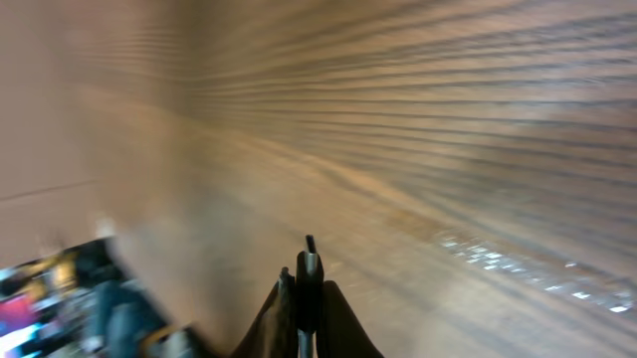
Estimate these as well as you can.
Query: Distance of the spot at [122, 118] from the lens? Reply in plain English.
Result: The camera is 19 inches from the spot at [122, 118].
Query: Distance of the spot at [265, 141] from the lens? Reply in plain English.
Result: The camera is 11 inches from the spot at [265, 141].
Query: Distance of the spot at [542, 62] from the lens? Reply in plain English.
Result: The camera is 5 inches from the spot at [542, 62].
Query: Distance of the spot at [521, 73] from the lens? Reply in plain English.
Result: The camera is 6 inches from the spot at [521, 73].
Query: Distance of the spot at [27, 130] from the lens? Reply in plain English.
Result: The camera is 25 inches from the spot at [27, 130].
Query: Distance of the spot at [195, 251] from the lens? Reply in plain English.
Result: The camera is 17 inches from the spot at [195, 251].
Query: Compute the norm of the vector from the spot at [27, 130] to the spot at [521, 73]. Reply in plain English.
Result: About 32 inches, straight-line.
